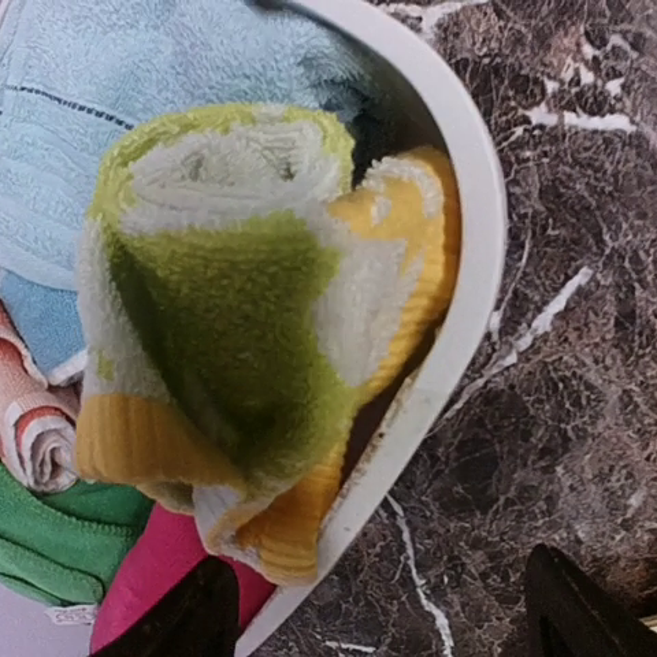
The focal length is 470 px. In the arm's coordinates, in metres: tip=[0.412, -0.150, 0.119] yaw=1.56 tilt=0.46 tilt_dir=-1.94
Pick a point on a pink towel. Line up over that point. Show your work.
Pink towel: at (169, 548)
Where the gripper would land: (488, 401)
Gap right in the picture ≈ -0.108 m
Gap up in the picture ≈ -0.054 m
Picture right, in the arm's axes = (cos(yaw), sin(yaw)) = (cos(1.56), sin(1.56)) = (0.011, 1.000)
Picture up, in the arm's axes = (-sin(yaw), cos(yaw)) = (-1.000, 0.011)
Move = gap right × picture right + gap up × picture up = -0.108 × (0.011, 1.000) + (-0.054) × (-1.000, 0.011) = (0.053, -0.109) m
New position = tip + move = (0.412, -0.150) + (0.053, -0.109) = (0.465, -0.259) m
Length of the move = √(0.053² + (-0.109)²) = 0.121 m
Lined up before the move (within 0.02 m)? 0.121 ≥ 0.02, so no
